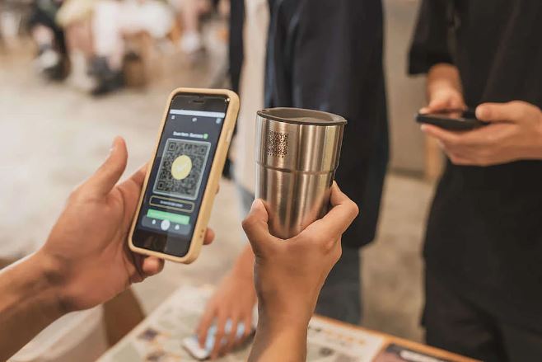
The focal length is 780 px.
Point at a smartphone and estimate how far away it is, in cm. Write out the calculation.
Pixel: (184, 174)
Edge pixels: (158, 256), (211, 90)
Apparent span = √((211 - 158)² + (256 - 90)²) = 174 px
Physical span ≈ 14.8 cm
Distance from the camera = focal length · physical span / apparent span = 780 · 14.8 / 174 = 66.3 cm
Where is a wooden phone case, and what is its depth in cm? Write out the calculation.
Pixel: (210, 182)
Edge pixels: (169, 260), (221, 90)
Apparent span = √((221 - 169)² + (260 - 90)²) = 178 px
Physical span ≈ 14.9 cm
Distance from the camera = focal length · physical span / apparent span = 780 · 14.9 / 178 = 65.3 cm
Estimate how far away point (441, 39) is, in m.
0.91
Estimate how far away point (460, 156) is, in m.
0.77
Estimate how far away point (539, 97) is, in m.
0.77
